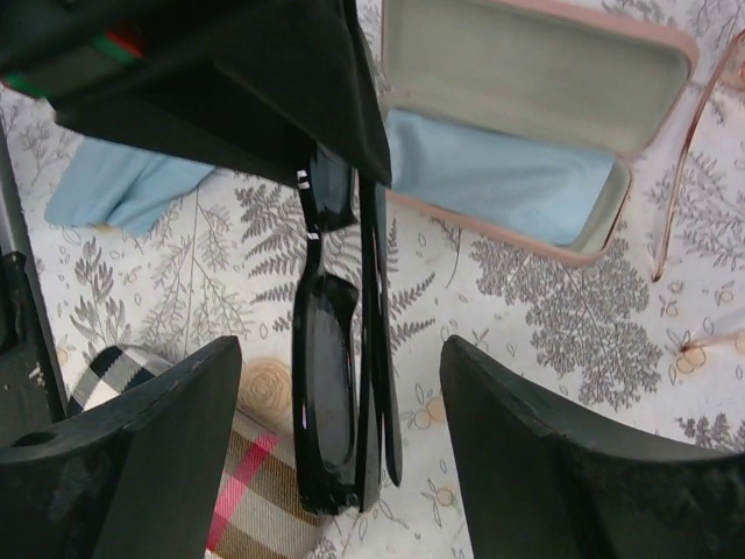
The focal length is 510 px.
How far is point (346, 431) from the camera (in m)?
0.132
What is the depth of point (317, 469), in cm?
11.9
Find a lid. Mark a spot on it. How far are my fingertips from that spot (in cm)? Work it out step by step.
Where the fingertips would meet: at (337, 347), depth ≈ 14.9 cm
Lid: at (550, 70), depth ≈ 26.5 cm
Ahead = object depth - fingertip depth = 26.5 - 14.9 = 11.6 cm
Right of the fingertips ≈ 11.2 cm
Down from the fingertips ≈ -13.2 cm
Total distance = √(ahead² + right² + down²) = √(11.6² + 11.2² + (-13.2)²) = 20.8 cm
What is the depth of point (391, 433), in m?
0.145
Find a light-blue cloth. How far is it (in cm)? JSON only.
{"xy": [522, 183], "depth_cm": 28.7}
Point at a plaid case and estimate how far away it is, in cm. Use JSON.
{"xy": [264, 529], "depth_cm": 22.9}
